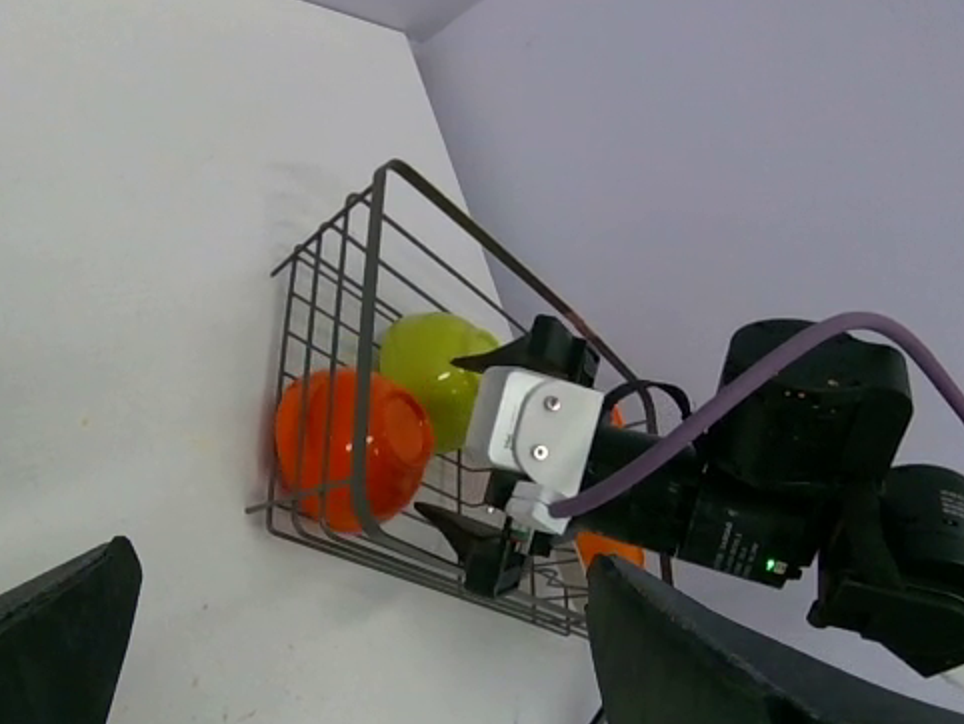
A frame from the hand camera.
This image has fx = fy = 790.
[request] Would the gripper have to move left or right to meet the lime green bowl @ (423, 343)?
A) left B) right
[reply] B
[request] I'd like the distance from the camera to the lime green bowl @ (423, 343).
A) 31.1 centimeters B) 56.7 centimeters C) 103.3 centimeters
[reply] B
